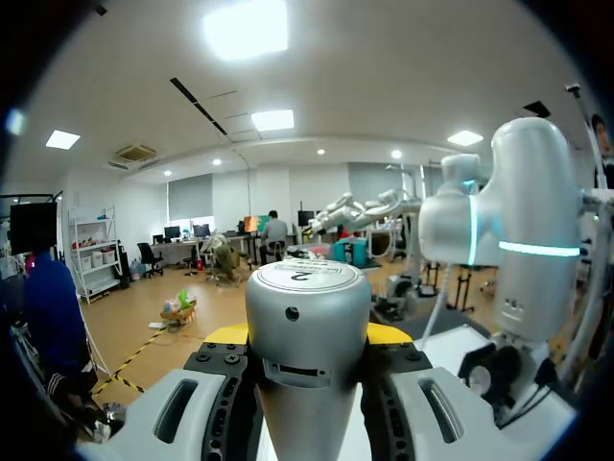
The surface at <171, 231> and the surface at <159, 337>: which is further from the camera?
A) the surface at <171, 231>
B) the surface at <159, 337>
A
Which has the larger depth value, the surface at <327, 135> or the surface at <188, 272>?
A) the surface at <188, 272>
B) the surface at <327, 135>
A
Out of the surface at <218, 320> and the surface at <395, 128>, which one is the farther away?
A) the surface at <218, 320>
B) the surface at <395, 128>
B
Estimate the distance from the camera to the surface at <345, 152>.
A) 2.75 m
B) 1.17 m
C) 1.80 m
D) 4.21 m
D
